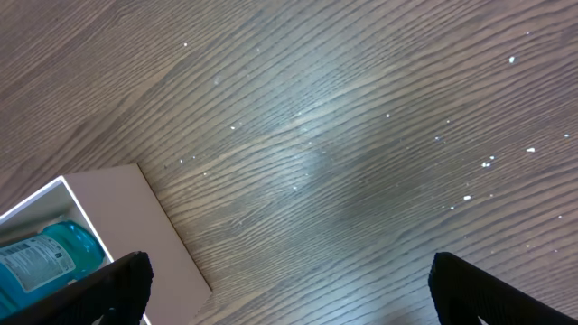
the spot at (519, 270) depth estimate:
29.8cm
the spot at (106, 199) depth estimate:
29.1cm
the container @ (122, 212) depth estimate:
30.2cm
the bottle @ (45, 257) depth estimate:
32.0cm
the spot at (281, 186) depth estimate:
33.2cm
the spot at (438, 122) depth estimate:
29.7cm
